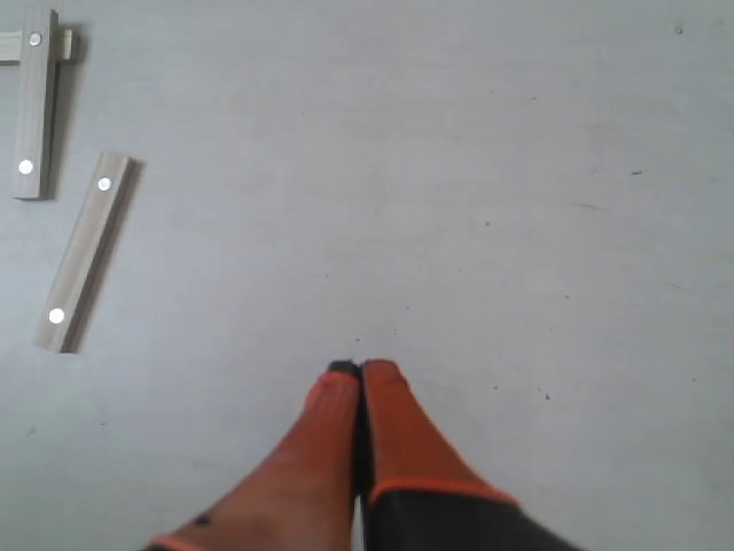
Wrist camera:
Input: Find the distance between pixel <554, 175> and the camera.
Output: 285 mm
Input: Pixel <415, 201> from pixel <406, 342>, distance?
Output: 73 mm
Input: Is pixel <415, 201> at less than 100 mm from the camera?
Output: no
Input: What's the distance from my viewpoint to pixel <415, 481>?
Output: 73 mm
Input: Pixel <415, 481> from pixel <650, 140>, distance?
Output: 262 mm
Input: Could you estimate how far pixel <406, 342> is from the camera?
Output: 281 mm
Input: depth from camera for pixel <372, 245>
Output: 292 mm
